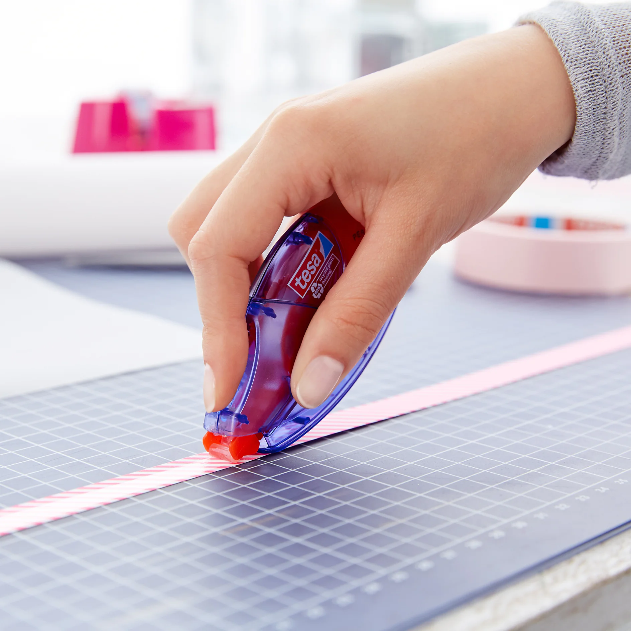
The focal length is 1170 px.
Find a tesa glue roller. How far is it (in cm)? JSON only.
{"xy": [285, 333], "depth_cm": 34.7}
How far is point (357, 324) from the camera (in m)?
0.33
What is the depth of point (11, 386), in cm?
42.4
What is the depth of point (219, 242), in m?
0.34
